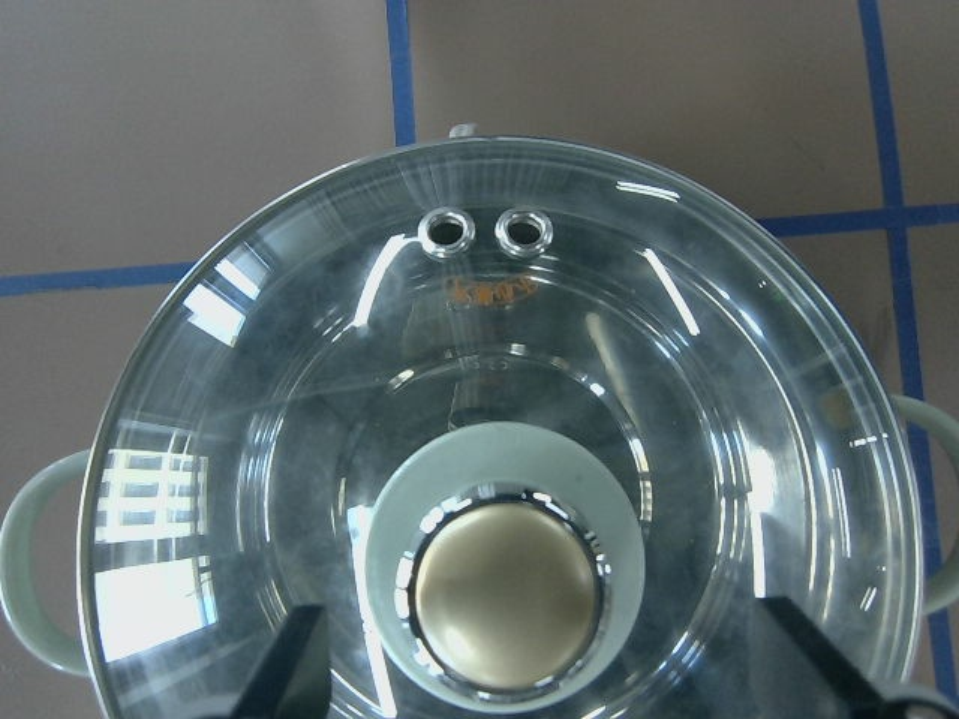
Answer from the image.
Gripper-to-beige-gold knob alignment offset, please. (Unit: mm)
Left by 7 millimeters, then up by 14 millimeters.
